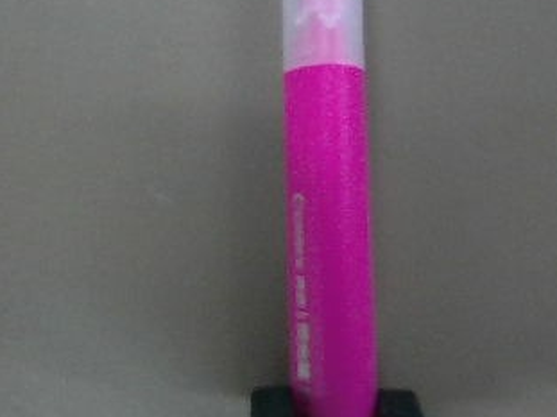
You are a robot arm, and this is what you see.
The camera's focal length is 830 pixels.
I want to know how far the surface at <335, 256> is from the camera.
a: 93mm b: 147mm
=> b
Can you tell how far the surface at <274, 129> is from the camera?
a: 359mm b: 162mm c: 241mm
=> b
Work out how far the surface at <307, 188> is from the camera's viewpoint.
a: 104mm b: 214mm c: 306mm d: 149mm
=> d
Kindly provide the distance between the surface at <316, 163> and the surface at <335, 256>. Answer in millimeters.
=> 17mm
